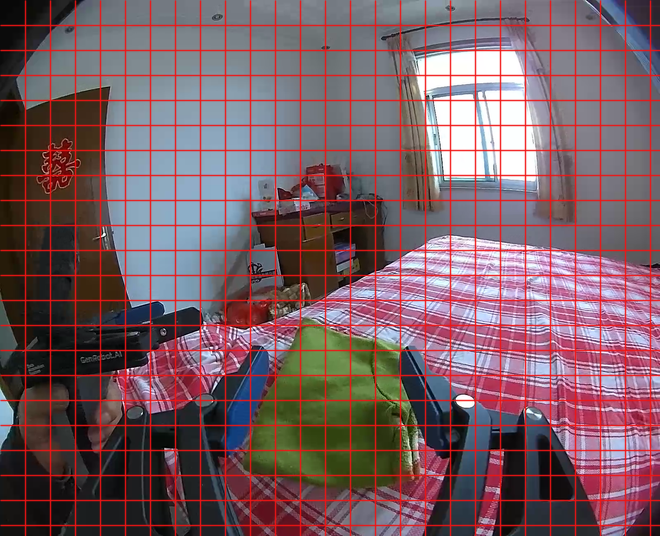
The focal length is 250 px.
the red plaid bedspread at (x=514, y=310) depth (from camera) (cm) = 52.2
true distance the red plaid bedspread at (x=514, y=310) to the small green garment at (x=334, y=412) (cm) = 53.0
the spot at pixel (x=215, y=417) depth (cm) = 7.3
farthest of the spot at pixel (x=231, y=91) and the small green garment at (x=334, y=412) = spot at pixel (x=231, y=91)
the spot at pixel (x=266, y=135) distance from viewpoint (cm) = 199.1
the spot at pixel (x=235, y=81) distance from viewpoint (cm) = 160.7
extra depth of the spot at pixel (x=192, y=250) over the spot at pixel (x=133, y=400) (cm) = 140.2
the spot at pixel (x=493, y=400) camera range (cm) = 29.6
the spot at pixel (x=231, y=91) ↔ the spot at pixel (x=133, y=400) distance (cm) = 237.0
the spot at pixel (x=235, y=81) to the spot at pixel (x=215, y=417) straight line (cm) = 256.4
